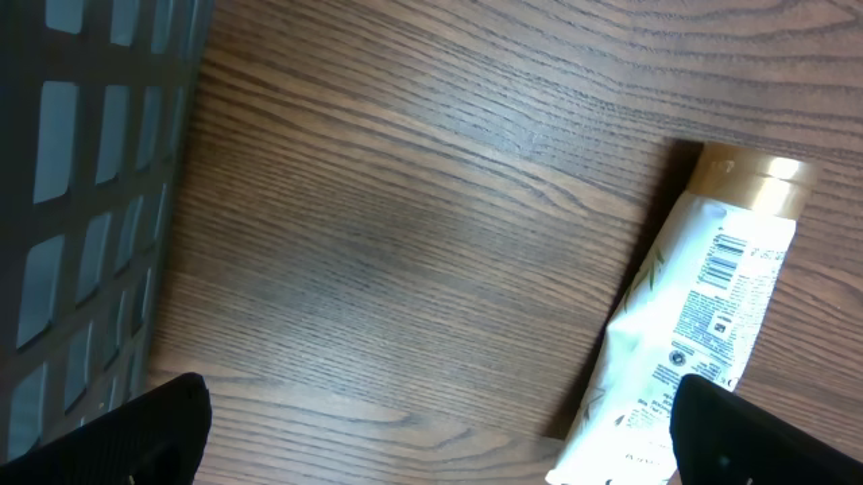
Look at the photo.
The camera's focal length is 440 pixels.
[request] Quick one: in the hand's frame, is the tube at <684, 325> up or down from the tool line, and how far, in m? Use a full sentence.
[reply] For the arm to point straight at the tube at <684, 325>, its up/down shift in gripper coordinates is 0.072 metres down.
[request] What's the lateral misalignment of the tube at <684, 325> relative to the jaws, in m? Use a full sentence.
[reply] The left/right displacement of the tube at <684, 325> relative to the tool tip is 0.137 metres right.
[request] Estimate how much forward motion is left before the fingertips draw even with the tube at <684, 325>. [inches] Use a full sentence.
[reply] Measured along the approach axis, the fingertips are short of the tube at <684, 325> by 4.8 inches.
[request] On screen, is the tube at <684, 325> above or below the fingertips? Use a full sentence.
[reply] In the image, the tube at <684, 325> is above the fingertips.
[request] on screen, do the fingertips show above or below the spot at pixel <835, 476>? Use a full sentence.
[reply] In the photo, the fingertips are above the spot at pixel <835, 476>.
